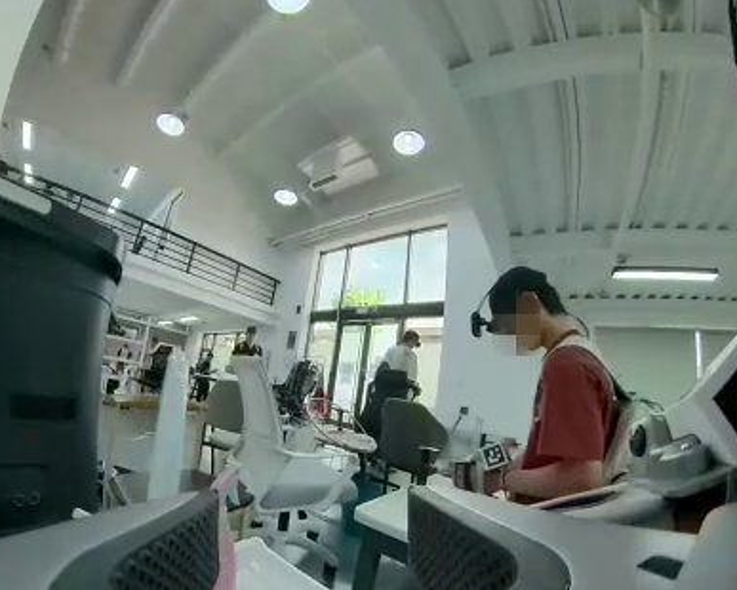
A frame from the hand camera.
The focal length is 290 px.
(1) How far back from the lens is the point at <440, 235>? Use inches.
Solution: About 227.3 in from the camera.
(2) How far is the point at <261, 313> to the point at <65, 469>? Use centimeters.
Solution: ~638.5 cm
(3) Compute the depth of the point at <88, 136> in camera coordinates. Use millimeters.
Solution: Roughly 3479 mm.
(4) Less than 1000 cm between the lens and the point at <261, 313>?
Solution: yes
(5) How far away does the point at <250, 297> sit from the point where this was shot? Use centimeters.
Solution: Depth: 617.9 cm.
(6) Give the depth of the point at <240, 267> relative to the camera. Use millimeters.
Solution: I'd say 6211 mm.
